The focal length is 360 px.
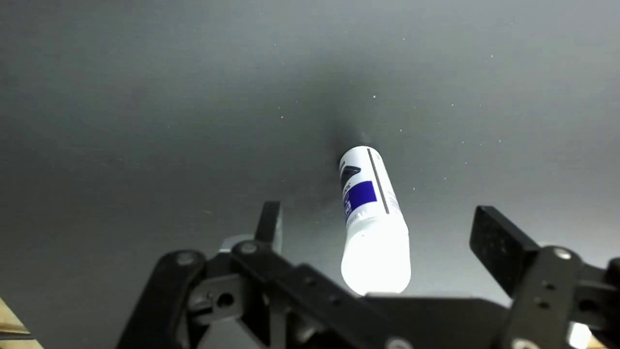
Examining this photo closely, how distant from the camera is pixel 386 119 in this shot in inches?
18.47

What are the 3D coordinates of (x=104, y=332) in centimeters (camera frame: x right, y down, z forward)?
(-39.3, 29.7, 67.5)

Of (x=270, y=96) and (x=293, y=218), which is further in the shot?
(x=293, y=218)

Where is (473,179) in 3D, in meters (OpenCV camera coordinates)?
(0.233, 0.004, 0.512)

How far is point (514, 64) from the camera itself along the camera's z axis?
1.424 ft

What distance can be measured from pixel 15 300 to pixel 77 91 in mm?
440

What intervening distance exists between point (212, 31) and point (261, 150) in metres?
0.159

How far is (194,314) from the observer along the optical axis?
0.350 feet

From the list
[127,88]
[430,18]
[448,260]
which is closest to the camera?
[430,18]

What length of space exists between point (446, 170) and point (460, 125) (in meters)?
0.067

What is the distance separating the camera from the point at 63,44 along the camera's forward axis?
1.397 ft

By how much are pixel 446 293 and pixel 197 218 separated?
440 mm

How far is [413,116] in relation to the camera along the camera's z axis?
0.466 metres

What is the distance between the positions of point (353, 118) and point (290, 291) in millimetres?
400

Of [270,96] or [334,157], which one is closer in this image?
[270,96]

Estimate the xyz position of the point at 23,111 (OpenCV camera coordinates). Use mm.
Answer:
(-379, -85, 467)

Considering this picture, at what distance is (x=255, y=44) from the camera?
425 millimetres

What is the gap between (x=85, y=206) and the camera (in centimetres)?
53.7

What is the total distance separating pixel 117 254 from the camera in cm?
58.2

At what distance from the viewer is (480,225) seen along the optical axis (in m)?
0.153

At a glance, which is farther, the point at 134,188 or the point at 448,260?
the point at 448,260

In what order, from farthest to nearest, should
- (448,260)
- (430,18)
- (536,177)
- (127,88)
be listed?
(448,260), (536,177), (127,88), (430,18)

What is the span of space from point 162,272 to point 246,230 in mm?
464
